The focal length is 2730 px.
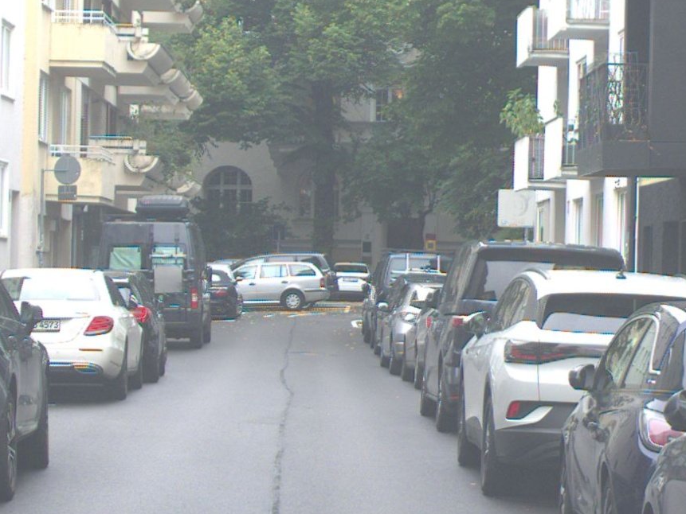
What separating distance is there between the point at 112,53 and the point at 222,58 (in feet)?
66.2

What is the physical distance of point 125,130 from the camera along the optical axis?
71019 mm

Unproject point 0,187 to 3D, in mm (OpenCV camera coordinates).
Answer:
(-6092, -1234, 48584)

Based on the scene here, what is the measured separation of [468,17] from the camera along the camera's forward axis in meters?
65.8

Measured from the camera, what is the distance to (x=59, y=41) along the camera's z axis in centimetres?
5646

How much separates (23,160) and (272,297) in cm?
2779

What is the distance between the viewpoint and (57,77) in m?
56.5

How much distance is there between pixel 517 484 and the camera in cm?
1894

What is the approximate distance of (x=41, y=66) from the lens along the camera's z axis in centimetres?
5490

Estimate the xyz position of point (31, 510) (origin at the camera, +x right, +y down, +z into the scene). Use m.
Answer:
(-1.94, 1.57, 16.96)

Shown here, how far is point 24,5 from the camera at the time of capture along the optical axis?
5212 centimetres

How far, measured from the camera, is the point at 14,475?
56.9 ft

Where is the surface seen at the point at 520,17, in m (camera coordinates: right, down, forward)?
(4.30, -5.77, 66.32)

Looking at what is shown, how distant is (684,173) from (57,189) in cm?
2115

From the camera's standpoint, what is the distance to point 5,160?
50.9 meters
